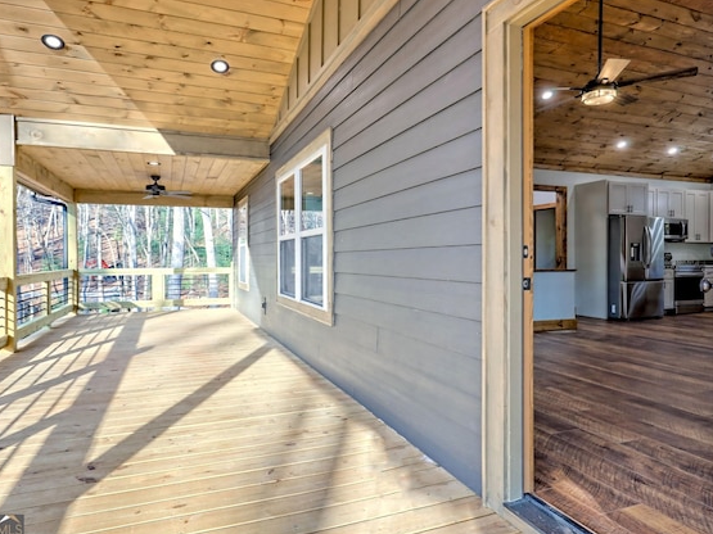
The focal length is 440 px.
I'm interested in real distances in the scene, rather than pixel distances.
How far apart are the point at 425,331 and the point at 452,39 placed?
1.40 m

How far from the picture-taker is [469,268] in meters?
1.90

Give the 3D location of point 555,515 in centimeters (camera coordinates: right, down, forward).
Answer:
(73, 91, 161)

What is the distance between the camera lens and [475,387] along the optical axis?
6.10 feet

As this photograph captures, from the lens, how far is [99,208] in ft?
49.8

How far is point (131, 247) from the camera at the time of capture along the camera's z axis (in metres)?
15.6

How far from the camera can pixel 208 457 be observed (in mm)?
2218

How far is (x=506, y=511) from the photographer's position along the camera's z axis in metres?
1.67

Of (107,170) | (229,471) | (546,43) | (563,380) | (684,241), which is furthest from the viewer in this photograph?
(684,241)

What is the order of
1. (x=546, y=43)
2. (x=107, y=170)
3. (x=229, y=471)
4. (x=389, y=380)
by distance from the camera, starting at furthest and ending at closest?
(x=107, y=170) → (x=546, y=43) → (x=389, y=380) → (x=229, y=471)

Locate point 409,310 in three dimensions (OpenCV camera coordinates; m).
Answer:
(0.29, 0.24, 2.39)

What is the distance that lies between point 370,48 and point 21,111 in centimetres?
404

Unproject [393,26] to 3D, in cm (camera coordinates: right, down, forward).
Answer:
(22, -141, 257)

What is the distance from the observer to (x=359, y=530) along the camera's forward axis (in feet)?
5.23

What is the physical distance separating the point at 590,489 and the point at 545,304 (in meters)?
4.39

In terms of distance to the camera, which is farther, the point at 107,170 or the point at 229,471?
the point at 107,170

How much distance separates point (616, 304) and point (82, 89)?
7719mm

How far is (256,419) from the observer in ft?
9.13

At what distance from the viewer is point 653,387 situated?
3.34m

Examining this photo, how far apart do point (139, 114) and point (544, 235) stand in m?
6.65

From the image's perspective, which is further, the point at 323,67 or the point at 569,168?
the point at 569,168

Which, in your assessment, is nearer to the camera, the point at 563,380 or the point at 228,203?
the point at 563,380

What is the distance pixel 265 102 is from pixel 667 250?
7596mm
